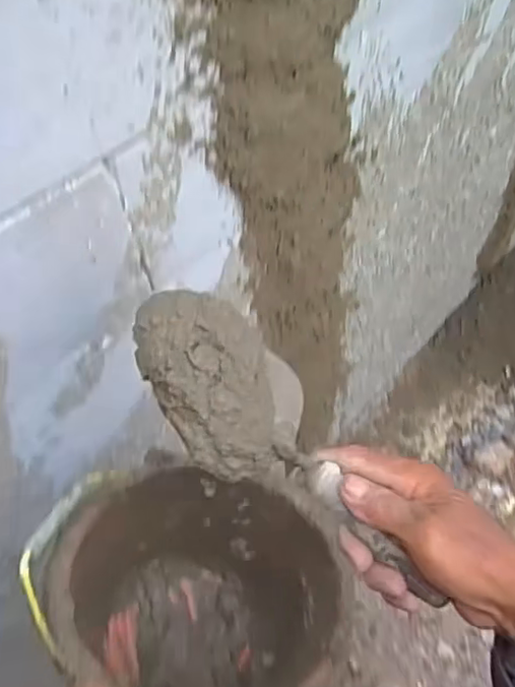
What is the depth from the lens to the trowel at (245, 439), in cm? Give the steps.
Opposite edges: (209, 293), (429, 605)
True span across the line of sight ≈ 27.0 cm
Apparent span = sqrt((429 - 209)^2 + (605 - 293)^2) = 382 px
Focal length ≈ 620 px
Distance from the camera = focal length * true span / apparent span = 620 * 27.0 / 382 = 43.8 cm
